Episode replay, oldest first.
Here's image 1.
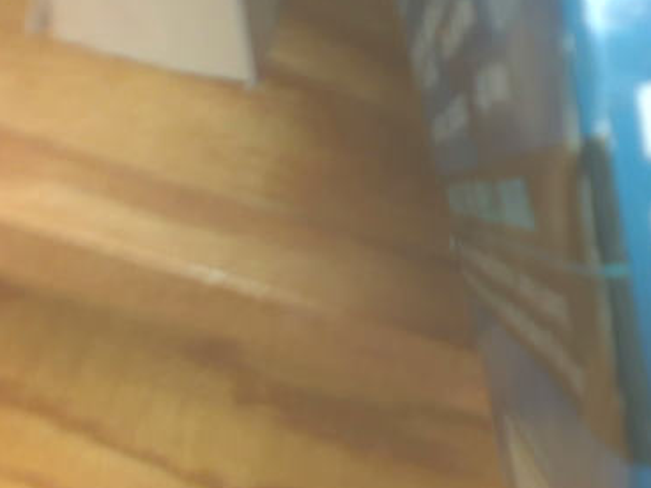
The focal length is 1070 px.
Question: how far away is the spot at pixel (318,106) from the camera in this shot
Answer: 22.1 cm

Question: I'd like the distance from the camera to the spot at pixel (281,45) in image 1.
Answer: 22.8 cm

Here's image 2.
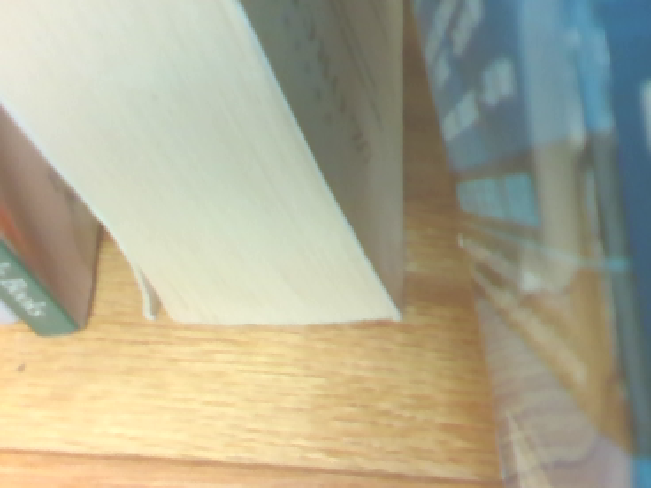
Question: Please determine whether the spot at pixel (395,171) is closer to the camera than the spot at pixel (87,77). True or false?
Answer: False

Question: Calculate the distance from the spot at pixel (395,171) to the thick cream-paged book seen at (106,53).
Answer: 8.1 cm

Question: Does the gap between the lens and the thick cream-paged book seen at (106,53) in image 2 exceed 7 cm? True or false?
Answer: True

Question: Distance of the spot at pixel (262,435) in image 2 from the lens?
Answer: 18.1 cm

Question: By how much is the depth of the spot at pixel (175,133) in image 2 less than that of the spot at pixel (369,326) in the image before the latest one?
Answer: 4.6 cm

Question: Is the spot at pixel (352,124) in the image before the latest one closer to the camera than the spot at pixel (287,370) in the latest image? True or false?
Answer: False

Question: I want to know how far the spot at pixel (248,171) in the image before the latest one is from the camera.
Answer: 20.7 cm

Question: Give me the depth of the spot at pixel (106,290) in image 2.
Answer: 19.5 cm

